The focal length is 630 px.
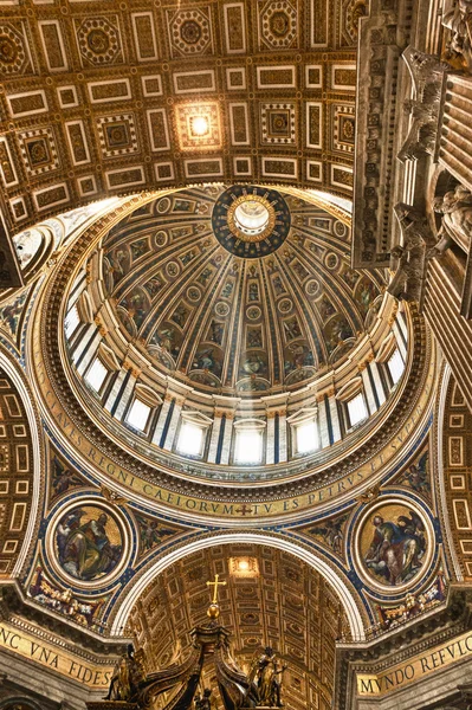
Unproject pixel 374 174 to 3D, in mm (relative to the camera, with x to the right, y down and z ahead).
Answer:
(2720, -3545, 12461)

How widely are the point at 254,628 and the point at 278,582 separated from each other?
297 cm

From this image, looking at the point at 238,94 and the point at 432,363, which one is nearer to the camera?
the point at 238,94

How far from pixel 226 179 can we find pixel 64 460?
1036cm

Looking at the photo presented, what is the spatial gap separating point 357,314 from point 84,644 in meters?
16.9

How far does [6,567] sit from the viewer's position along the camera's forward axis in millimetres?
18203

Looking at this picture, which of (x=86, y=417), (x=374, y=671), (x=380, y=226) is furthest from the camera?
(x=86, y=417)

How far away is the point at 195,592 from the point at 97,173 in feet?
47.6

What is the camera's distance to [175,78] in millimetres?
13898

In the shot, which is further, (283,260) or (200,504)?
(283,260)

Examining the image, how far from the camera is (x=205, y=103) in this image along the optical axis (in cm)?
1434

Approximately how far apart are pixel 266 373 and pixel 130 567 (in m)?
12.3

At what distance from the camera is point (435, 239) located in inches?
425

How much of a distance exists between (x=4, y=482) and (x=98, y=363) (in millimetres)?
6537

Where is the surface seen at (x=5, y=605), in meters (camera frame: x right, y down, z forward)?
(-5.93, 6.43, 16.30)

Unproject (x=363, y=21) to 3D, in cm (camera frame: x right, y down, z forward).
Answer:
(216, -564, 1074)

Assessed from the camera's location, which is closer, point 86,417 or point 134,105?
point 134,105

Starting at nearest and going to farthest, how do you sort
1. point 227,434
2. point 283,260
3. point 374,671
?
point 374,671
point 227,434
point 283,260

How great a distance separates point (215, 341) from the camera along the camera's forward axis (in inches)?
1200

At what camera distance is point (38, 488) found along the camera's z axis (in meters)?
19.5

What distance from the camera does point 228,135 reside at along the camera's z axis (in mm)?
14828

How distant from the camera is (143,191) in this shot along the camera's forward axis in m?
15.4

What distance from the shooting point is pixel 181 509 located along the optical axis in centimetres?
2147
